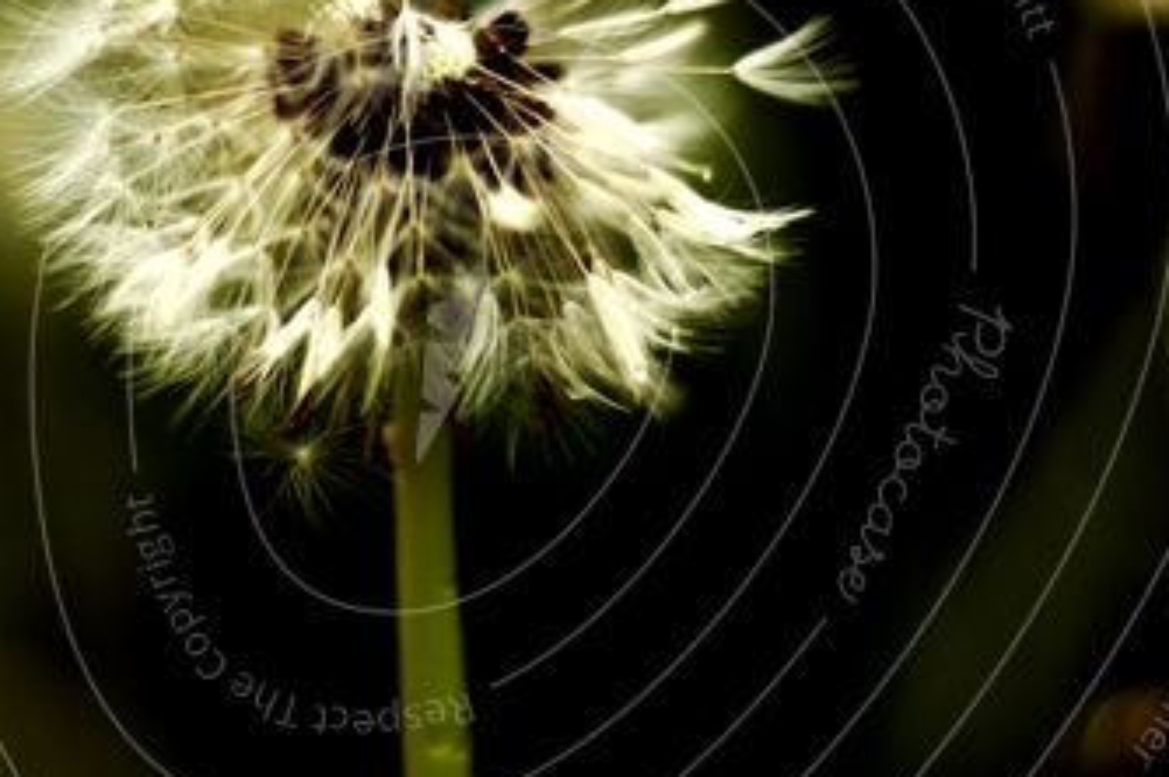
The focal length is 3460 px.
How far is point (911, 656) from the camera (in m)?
0.218
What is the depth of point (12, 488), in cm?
21.8
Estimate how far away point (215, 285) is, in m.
0.191
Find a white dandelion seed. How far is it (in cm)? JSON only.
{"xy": [400, 131], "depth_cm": 18.3}
